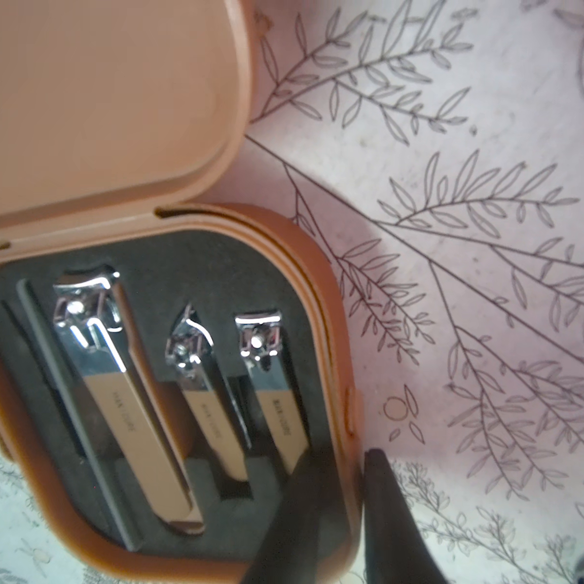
Q: Which side of the image, left or right, is farther from the brown case at (106, 92)?
Options: right | left
A: right
Q: After a left-right flip of the image, is the small clipper at (259, 327) to the right or left of the cream-handled clipper at (90, 302)?
Options: left | right
A: left
Q: Does the right half of the photo contain more or less of the brown case at (106, 92) than the left half?
Options: less | more
A: less
Q: If a marble started at the cream-handled clipper at (90, 302) and rolled straight toward the left edge of the photo, would it cross the photo's centre line?
Options: yes | no
A: no
